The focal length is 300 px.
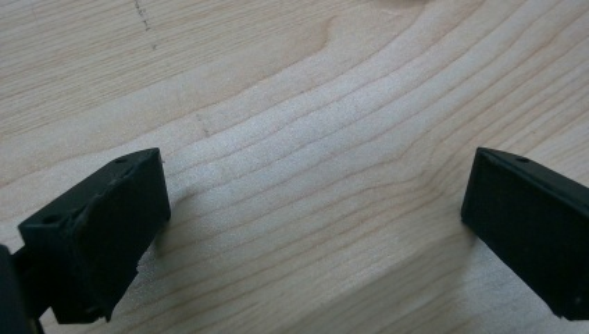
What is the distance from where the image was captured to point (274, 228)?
0.097 m

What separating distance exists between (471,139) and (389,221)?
0.147ft

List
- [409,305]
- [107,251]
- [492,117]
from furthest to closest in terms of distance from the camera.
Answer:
[492,117] > [409,305] > [107,251]

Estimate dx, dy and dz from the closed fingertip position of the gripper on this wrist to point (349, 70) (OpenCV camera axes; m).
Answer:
(0.012, -0.040, 0.007)

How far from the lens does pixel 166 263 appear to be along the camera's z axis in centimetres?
9.3

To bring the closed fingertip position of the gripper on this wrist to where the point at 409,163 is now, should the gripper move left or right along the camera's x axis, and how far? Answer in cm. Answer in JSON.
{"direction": "right", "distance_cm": 3.0}

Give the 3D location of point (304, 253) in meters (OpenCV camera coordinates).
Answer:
(0.003, 0.027, 0.095)

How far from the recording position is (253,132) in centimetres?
10.9

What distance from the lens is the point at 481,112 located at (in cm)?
11.3

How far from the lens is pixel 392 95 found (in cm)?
11.5

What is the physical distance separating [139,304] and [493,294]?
0.352 feet

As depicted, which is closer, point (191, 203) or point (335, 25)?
point (191, 203)

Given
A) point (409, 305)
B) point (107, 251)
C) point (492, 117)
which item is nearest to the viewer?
point (107, 251)

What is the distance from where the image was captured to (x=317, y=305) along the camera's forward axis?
0.090 meters

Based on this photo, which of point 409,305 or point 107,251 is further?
point 409,305

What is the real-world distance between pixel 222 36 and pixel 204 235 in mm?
80

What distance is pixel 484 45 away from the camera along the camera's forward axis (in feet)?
0.409

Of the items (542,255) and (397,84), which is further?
(397,84)

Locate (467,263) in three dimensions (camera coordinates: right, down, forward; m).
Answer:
(0.055, 0.030, 0.095)

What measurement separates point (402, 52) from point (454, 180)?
56 millimetres

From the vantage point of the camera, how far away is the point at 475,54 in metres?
0.123

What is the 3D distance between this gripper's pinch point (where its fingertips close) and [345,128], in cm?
1.8

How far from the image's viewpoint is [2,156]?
104mm

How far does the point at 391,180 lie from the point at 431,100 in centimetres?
3.7

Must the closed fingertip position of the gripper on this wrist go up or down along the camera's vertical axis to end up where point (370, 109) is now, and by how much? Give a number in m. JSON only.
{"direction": "up", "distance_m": 0.024}

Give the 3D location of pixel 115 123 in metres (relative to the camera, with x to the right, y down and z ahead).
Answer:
(-0.065, -0.016, 0.109)

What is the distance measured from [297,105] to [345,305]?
0.229ft
